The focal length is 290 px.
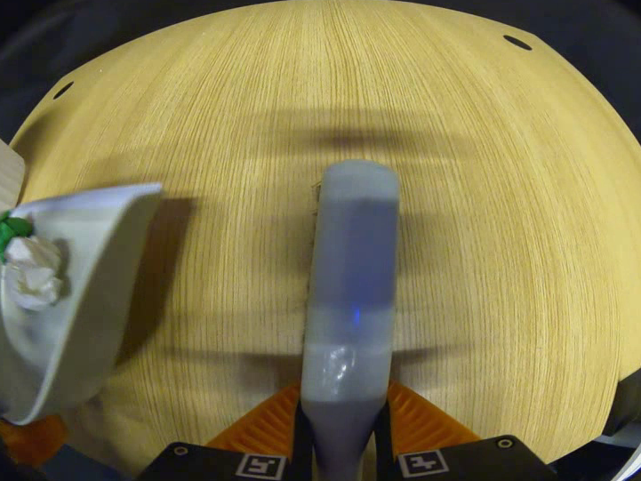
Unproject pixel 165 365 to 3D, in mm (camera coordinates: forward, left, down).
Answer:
(132, 91, 80)

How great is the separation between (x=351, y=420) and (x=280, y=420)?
0.028 meters

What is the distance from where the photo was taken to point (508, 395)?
0.387 ft

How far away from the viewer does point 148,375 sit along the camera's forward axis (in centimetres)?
13.0

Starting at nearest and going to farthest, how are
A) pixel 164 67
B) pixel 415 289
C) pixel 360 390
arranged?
pixel 360 390
pixel 415 289
pixel 164 67

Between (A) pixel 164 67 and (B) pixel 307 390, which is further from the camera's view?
(A) pixel 164 67

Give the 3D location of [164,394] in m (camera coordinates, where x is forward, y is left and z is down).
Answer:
(0.127, 0.094, 0.101)

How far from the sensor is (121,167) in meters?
0.166

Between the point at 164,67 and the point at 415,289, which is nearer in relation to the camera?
the point at 415,289

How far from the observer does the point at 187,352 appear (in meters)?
0.134

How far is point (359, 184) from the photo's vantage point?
110 mm

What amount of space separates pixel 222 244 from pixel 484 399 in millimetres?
180

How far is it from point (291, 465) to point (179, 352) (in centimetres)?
10.4

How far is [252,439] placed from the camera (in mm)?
73

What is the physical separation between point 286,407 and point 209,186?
139mm

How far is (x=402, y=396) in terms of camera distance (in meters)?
0.100

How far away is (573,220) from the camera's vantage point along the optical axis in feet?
0.476
